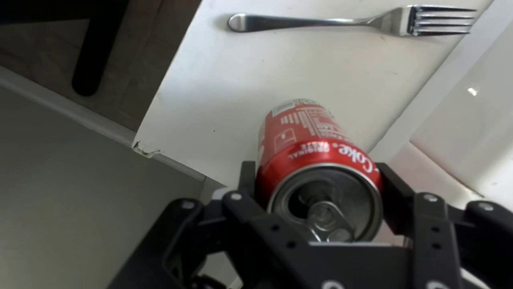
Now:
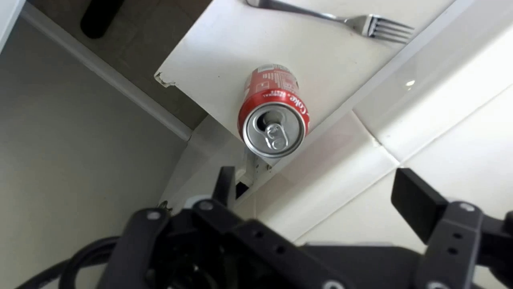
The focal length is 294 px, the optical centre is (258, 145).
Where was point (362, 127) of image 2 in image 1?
[439, 170]
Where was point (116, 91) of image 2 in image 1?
[119, 145]
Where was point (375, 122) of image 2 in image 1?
[462, 165]
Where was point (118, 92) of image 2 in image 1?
[121, 145]
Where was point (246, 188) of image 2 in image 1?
hidden
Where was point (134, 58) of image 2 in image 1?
[132, 106]
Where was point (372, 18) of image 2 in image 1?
[413, 9]
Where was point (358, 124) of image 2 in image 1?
[431, 168]
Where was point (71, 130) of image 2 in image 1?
[76, 200]
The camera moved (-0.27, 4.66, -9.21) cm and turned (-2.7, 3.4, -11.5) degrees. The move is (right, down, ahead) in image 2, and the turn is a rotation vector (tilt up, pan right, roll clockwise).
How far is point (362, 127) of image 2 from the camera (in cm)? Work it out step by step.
Match in image 1: (439, 170)
Lens distortion: small
Corrected for the turn = (439, 170) rotated by (2.7, -3.4, 11.5) degrees = (408, 188)
Disparity in y = 188 - 127 = 61 px
Pixels from centre = 188 - 145 = 43 px
Depth = (focal length * move down - pixels from centre * move ahead) / disparity = (294 * 4.66 - 43 * (-9.21)) / 61 = (1370.04 - (-396.03)) / 61 = 1766.07 / 61 = 29.0 cm
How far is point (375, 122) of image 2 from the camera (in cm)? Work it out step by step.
Match in image 1: (462, 165)
Lens distortion: small
Corrected for the turn = (462, 165) rotated by (2.7, -3.4, 11.5) degrees = (430, 188)
Disparity in y = 188 - 122 = 66 px
Pixels from centre = 188 - 145 = 43 px
Depth = (focal length * move down - pixels from centre * move ahead) / disparity = (294 * 4.66 - 43 * (-9.21)) / 66 = (1370.04 - (-396.03)) / 66 = 1766.07 / 66 = 26.8 cm
